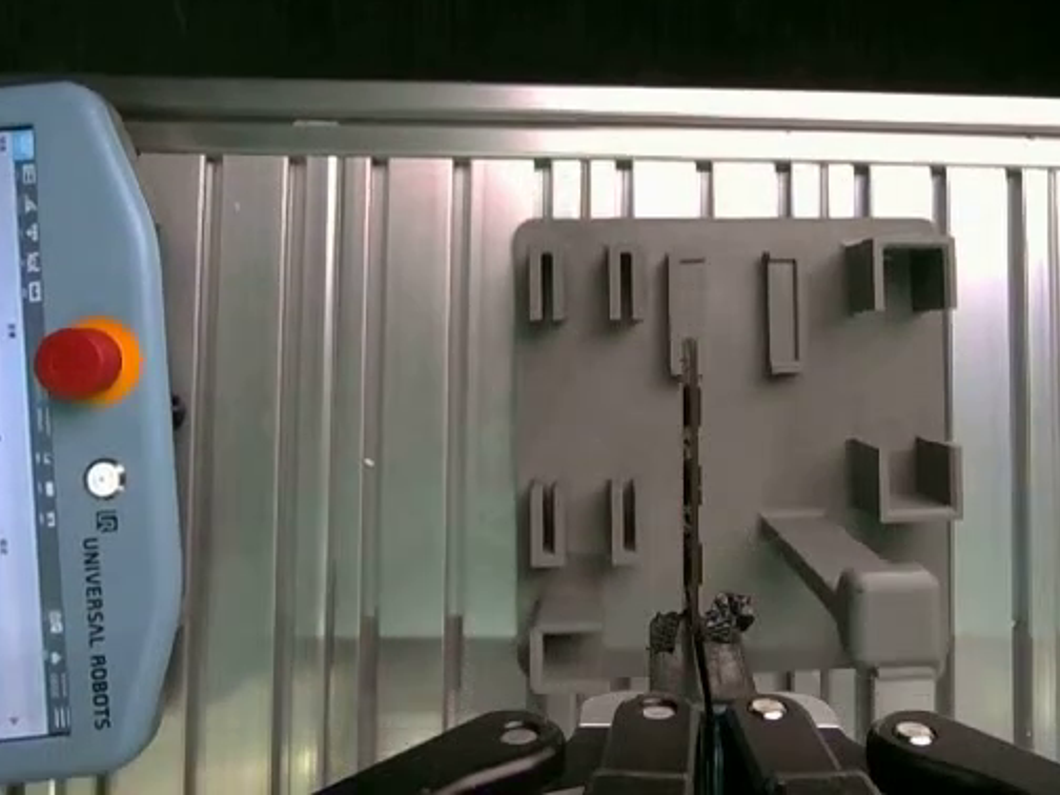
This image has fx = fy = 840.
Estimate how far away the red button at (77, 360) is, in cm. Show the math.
Real size ≈ 2.8 cm
Edge pixels: (77, 329), (77, 398)
Apparent size = 398 - 329 = 69 px
Distance from the camera = focal length × real size / apparent size = 840 × 2.8 / 69 = 34.1 cm
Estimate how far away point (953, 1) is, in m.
1.248
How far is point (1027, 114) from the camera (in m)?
0.421
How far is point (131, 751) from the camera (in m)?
0.345
